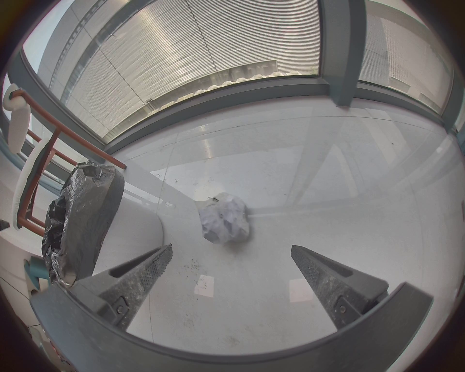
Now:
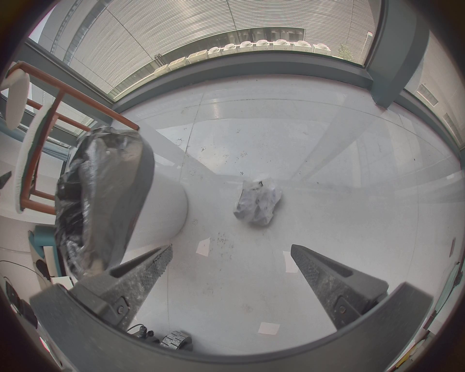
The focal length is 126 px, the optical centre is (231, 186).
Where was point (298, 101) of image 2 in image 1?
[261, 123]
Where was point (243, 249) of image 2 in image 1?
[217, 275]
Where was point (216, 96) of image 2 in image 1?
[189, 133]
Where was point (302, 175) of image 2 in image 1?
[270, 190]
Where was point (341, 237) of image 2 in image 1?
[327, 247]
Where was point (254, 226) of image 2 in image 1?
[226, 249]
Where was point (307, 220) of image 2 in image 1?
[281, 234]
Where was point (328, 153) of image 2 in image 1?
[295, 163]
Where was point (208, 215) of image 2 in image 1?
[182, 242]
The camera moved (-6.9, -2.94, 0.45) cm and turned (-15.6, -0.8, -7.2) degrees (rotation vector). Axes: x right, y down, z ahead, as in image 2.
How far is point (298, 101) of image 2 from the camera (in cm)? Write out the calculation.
Same point in image 1: (261, 123)
Lens distortion: too large to triangulate
Depth ~ 30.1 cm
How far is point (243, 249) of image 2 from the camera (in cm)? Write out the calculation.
Same point in image 1: (217, 275)
Lens distortion: too large to triangulate
Depth ~ 25.8 cm
